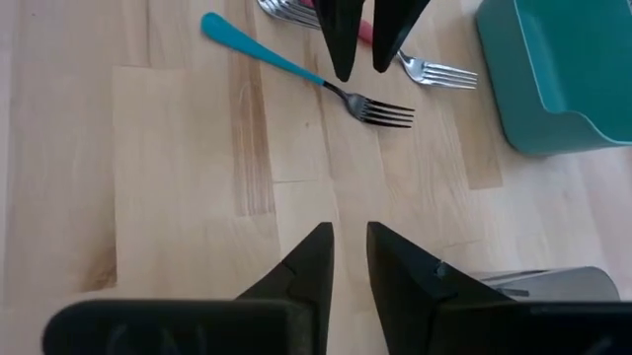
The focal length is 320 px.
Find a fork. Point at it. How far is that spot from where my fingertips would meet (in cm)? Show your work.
Where the fingertips would meet: at (349, 232), depth ≈ 10.9 cm
Fork: at (380, 113), depth ≈ 26.5 cm
Ahead = object depth − fingertip depth = 26.5 − 10.9 = 15.6 cm
Right of the fingertips ≈ 4.1 cm
Down from the fingertips ≈ -7.1 cm
Total distance = √(ahead² + right² + down²) = √(15.6² + 4.1² + (-7.1)²) = 17.6 cm
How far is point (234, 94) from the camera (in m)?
0.22
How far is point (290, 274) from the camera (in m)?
0.07
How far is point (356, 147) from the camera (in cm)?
24.9
